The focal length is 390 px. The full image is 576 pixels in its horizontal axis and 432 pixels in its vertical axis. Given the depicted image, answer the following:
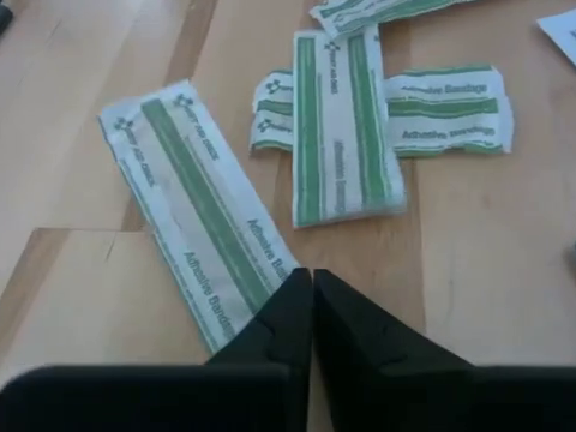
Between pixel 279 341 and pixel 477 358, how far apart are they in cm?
4.4

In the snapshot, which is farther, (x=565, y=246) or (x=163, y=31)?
(x=163, y=31)

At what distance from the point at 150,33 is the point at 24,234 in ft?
0.287

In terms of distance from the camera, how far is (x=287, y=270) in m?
0.094

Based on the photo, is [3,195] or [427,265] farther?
[3,195]

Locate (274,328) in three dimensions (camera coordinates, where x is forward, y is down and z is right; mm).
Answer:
(70, 20, -3)

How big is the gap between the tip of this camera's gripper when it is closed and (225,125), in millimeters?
55

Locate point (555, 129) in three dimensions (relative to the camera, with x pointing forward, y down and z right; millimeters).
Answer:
(102, -23, 69)

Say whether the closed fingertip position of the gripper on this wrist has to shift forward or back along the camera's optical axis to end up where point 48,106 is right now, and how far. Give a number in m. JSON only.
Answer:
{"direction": "forward", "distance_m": 0.031}

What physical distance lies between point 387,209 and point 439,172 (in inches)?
0.72

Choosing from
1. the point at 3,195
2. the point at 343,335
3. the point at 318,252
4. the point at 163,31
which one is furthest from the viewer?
the point at 163,31

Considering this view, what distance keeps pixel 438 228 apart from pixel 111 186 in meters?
0.094

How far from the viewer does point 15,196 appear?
0.123 m

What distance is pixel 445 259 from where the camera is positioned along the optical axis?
91 mm

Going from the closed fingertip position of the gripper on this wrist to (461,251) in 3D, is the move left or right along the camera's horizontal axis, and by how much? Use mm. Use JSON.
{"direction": "right", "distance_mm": 33}

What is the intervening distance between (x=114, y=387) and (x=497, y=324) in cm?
7.7

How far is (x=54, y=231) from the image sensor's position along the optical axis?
0.372 ft

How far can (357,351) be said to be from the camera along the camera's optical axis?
67 mm

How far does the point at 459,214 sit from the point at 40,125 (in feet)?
0.461

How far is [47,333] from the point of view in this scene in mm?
99

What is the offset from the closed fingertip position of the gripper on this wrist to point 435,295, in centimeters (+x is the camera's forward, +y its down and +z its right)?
(-2.2, -0.1, 2.6)

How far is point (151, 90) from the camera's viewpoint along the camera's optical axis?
5.29 inches

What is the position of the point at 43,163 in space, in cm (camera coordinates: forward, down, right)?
(12.7, -1.8, -8.2)

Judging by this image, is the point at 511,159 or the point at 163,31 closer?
the point at 511,159

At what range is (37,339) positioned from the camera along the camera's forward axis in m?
0.098

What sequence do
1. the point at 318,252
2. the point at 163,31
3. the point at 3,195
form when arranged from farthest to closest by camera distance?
the point at 163,31 → the point at 3,195 → the point at 318,252

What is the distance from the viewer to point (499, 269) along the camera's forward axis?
8.8cm
